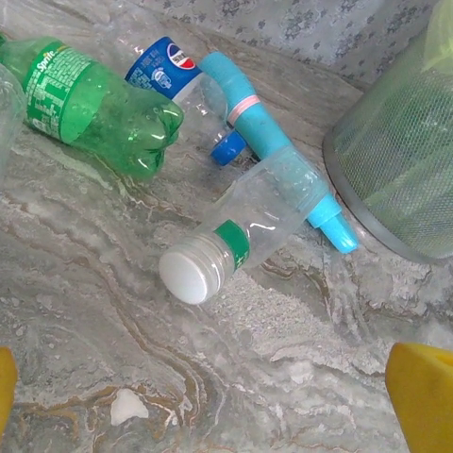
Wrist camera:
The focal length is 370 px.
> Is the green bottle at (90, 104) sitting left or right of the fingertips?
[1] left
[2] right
[1] left
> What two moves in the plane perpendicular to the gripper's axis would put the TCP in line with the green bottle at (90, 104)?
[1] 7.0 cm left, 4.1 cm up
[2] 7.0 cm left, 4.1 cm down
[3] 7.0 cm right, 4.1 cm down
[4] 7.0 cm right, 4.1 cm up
[1] 7.0 cm left, 4.1 cm up
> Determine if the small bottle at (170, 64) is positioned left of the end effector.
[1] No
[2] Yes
[2] Yes
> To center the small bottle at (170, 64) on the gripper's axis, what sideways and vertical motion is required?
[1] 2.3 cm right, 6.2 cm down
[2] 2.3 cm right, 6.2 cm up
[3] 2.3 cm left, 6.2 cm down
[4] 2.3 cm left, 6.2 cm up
[4] 2.3 cm left, 6.2 cm up
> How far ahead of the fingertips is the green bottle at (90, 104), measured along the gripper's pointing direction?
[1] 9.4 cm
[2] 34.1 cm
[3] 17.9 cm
[3] 17.9 cm
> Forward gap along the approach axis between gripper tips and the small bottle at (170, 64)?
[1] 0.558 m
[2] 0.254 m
[2] 0.254 m
